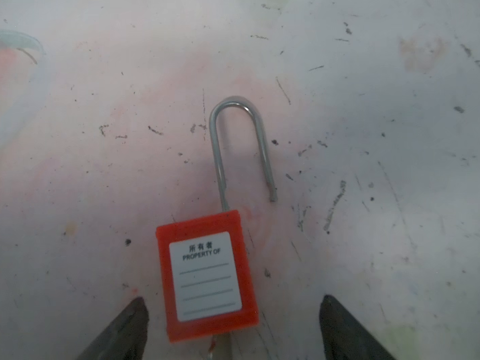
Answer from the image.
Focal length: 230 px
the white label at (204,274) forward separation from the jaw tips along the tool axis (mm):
10
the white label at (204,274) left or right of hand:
left
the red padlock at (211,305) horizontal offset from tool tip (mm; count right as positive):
-7
